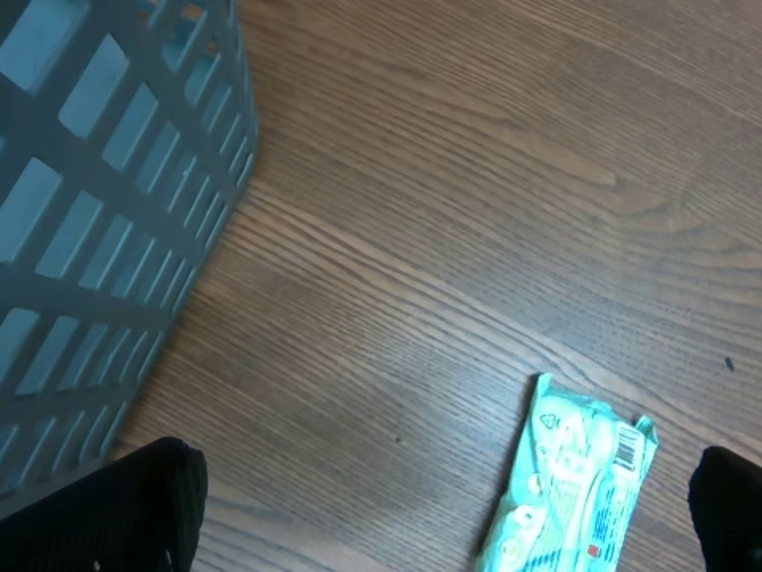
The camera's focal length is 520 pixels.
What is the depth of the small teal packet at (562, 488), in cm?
29.7
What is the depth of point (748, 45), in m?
0.387
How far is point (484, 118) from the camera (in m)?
0.351
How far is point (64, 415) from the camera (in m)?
0.197
